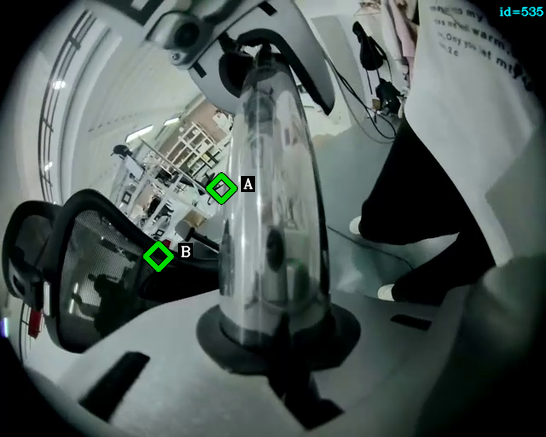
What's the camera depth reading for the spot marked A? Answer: 325.2 centimetres
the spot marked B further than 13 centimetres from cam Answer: yes
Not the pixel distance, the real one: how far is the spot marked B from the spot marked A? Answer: 323.9 centimetres
